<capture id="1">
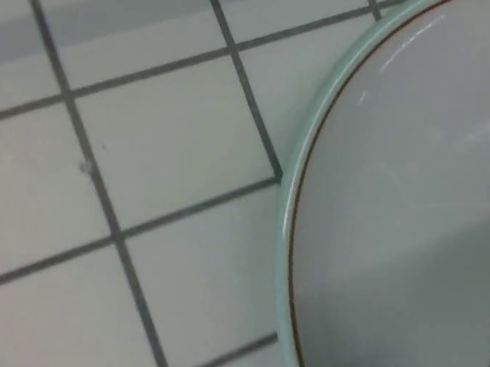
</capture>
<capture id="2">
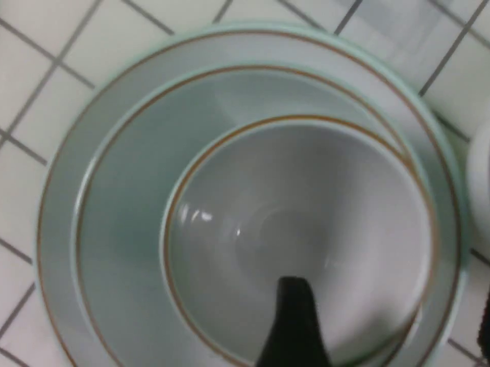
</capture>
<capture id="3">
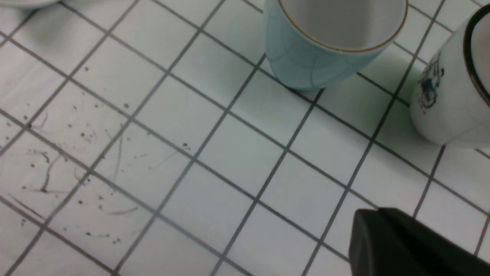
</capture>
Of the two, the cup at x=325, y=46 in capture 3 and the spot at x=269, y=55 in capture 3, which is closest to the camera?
Closer: the cup at x=325, y=46 in capture 3
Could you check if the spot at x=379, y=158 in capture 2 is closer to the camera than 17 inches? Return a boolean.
True
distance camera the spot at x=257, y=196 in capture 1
7.3 inches or so.
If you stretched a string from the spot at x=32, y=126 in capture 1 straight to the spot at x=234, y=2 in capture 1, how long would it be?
Looks like 2.7 inches.
